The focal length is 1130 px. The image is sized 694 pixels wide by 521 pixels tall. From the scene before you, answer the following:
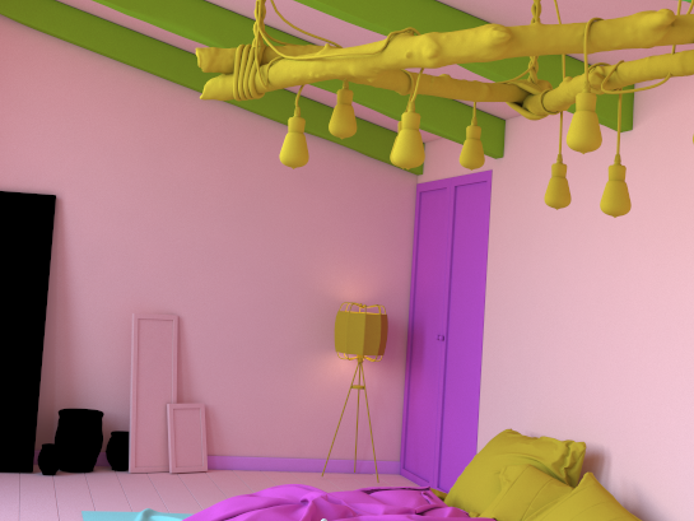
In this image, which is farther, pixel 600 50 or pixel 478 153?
pixel 478 153

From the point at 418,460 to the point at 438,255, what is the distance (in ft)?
5.75

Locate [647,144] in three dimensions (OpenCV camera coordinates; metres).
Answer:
(1.71, -0.66, 6.47)

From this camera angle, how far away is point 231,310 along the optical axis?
31.9 feet

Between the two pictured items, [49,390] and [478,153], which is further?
[49,390]

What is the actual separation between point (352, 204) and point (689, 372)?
14.9 ft

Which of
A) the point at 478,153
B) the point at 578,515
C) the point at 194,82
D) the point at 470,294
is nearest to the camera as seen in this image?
the point at 478,153

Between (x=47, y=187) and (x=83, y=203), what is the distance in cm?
32

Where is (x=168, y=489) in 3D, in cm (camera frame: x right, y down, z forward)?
(-135, 173, 862)

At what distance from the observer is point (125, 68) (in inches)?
372

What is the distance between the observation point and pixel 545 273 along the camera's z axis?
25.0ft

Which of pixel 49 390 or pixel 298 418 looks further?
pixel 298 418

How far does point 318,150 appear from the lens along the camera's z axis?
9.93 m

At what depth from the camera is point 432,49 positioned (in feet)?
11.1

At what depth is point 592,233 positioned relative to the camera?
23.0 feet

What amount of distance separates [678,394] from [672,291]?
1.79 ft

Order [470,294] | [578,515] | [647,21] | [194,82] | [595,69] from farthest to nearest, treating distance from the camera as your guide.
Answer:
[194,82] > [470,294] > [578,515] > [595,69] > [647,21]

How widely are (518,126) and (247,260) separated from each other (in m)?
2.80

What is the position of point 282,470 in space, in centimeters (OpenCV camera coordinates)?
(-56, 180, 981)

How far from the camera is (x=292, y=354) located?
9.86 m

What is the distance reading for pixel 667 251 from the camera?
20.4 feet

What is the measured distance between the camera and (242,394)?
32.0 feet

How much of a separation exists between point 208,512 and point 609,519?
2.18 metres
